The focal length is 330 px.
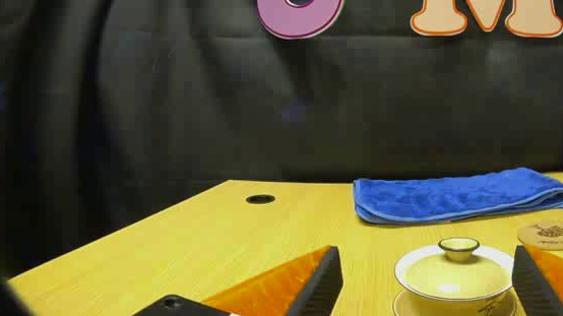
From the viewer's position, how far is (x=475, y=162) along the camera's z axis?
1.862ft

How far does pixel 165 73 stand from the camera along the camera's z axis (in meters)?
0.665

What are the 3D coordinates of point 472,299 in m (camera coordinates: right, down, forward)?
(0.095, 0.097, 0.147)

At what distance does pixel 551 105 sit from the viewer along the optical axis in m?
0.475

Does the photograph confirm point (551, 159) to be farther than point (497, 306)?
Yes

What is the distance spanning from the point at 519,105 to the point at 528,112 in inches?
1.06

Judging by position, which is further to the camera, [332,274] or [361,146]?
[361,146]

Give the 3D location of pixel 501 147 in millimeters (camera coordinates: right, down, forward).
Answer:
(431, -13, 539)

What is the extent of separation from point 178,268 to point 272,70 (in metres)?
0.496

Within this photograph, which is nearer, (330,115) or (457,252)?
(457,252)

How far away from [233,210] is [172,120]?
28.5 cm

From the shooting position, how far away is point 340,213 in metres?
0.486

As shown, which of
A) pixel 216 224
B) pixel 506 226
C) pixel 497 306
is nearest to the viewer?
pixel 497 306

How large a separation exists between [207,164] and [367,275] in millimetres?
523

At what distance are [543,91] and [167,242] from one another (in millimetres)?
722

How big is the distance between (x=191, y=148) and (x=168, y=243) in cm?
35.8

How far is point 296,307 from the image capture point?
0.105 m

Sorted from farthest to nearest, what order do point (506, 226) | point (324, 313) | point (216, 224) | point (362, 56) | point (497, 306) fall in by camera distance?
point (362, 56) > point (216, 224) > point (506, 226) > point (497, 306) > point (324, 313)

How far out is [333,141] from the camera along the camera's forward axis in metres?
0.669

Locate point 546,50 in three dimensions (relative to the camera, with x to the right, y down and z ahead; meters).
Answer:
(0.512, -0.243, 0.453)

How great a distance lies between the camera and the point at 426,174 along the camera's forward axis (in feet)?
2.012

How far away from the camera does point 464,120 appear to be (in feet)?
1.824

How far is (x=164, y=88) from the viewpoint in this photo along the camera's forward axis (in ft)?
2.197
